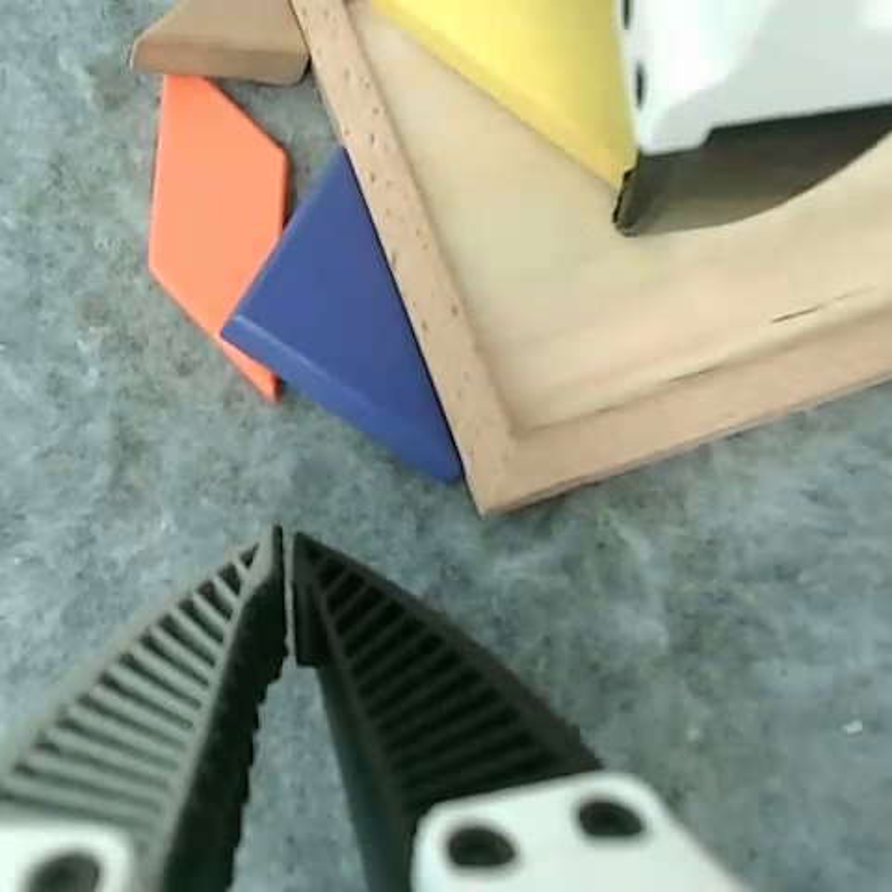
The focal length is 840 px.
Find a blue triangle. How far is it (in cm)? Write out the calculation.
Pixel: (335, 316)
Endpoints: (263, 363), (404, 311)
Apparent span = sqrt((404 - 263)^2 + (363 - 311)^2) = 150 px
Actual span ≈ 2.4 cm
Distance = focal length * actual span / apparent span = 840 * 2.4 / 150 = 13.4 cm
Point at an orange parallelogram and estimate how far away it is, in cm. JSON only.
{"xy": [216, 197], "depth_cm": 14.9}
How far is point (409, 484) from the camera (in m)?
0.138
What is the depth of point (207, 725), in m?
0.086
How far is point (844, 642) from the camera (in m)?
0.131
